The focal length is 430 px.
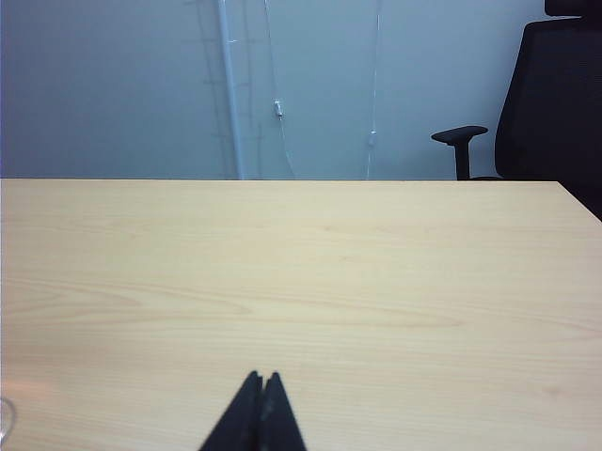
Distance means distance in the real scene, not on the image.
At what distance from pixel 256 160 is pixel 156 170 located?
49.9 centimetres

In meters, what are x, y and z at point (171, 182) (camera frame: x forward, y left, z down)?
(0.758, 0.238, -0.073)

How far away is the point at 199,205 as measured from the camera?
2.155 ft

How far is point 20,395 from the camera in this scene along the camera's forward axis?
12.67 inches

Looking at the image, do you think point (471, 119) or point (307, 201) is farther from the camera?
point (471, 119)

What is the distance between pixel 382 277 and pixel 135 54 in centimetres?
178.4

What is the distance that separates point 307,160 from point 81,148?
109.1 centimetres

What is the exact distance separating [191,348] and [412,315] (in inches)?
7.73

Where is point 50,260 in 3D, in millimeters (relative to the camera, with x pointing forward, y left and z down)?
(514, 306, 44)

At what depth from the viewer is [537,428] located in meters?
0.276

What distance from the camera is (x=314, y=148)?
1905 millimetres

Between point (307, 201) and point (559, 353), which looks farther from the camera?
point (307, 201)

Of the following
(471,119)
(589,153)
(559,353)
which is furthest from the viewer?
(471,119)

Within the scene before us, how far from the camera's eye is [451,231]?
0.538 metres

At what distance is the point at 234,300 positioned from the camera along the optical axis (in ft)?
1.388

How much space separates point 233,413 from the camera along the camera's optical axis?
0.263 ft

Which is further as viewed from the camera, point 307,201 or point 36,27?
point 36,27

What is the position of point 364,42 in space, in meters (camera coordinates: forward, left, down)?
(1.693, -0.229, -0.716)

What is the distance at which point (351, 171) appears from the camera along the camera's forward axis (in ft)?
6.280

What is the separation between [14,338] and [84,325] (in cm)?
5.8

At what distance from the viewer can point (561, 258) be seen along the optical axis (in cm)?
46.6

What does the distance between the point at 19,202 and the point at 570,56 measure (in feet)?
5.123

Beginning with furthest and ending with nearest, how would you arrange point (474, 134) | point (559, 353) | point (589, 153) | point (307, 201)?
1. point (474, 134)
2. point (589, 153)
3. point (307, 201)
4. point (559, 353)
